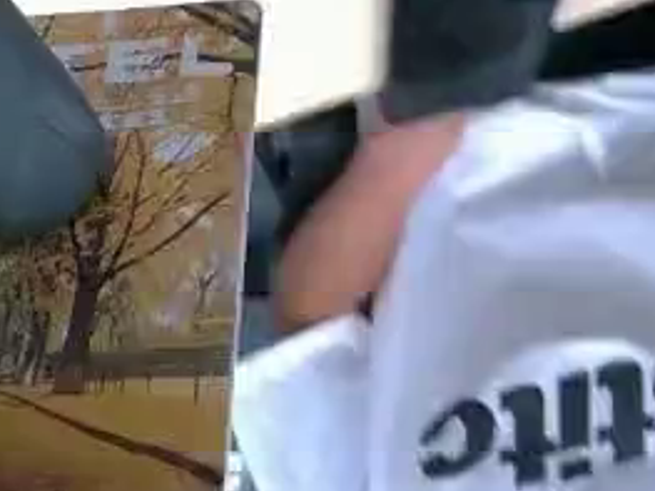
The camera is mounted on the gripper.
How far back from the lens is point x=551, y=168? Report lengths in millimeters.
873 millimetres.
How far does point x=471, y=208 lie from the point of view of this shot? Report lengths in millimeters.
871 millimetres.
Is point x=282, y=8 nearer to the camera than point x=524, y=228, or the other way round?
Point x=282, y=8.
